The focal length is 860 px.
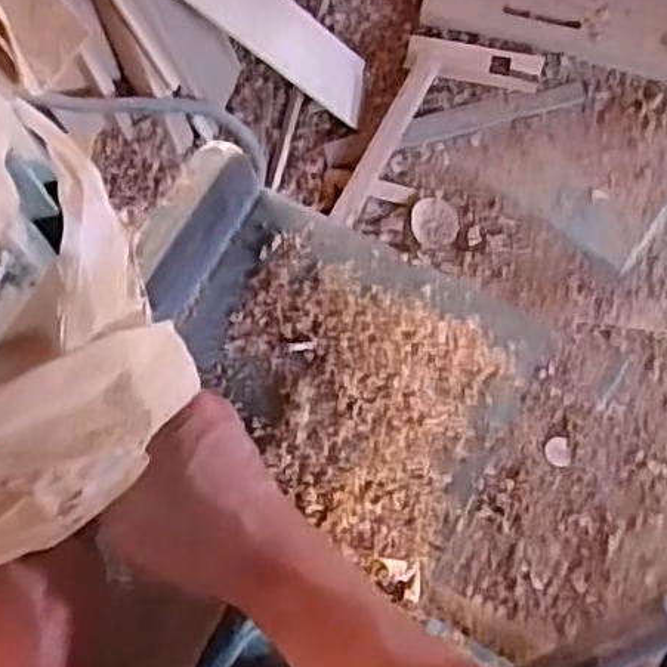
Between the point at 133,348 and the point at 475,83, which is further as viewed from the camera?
the point at 475,83

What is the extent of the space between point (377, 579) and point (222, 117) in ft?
3.400

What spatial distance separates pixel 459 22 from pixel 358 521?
1151mm

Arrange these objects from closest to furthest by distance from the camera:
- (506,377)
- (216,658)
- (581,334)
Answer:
(216,658) → (506,377) → (581,334)

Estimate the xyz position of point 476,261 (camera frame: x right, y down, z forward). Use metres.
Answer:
(0.239, -0.121, 1.427)

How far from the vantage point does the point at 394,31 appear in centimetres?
150.8

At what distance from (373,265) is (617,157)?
99.0cm

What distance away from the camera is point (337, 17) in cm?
151.9

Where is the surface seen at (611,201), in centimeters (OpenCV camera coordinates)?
(46.0, -21.8, 140.8)

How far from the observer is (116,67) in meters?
1.318

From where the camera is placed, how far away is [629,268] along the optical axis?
1.392 metres

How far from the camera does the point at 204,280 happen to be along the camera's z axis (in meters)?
0.581

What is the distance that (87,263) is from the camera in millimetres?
251

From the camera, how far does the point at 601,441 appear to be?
1.357 m

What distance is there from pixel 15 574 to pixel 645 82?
1.353m

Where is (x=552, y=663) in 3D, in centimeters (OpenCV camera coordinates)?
(8.8, 13.2, 35.1)

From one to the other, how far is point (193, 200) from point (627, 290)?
1051 millimetres

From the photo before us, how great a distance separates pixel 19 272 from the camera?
8.34 inches

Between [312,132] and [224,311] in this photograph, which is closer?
[224,311]

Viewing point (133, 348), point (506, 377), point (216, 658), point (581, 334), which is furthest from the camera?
point (581, 334)

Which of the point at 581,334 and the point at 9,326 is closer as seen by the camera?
the point at 9,326

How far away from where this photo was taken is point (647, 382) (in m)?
1.385

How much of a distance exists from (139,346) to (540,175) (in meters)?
1.317
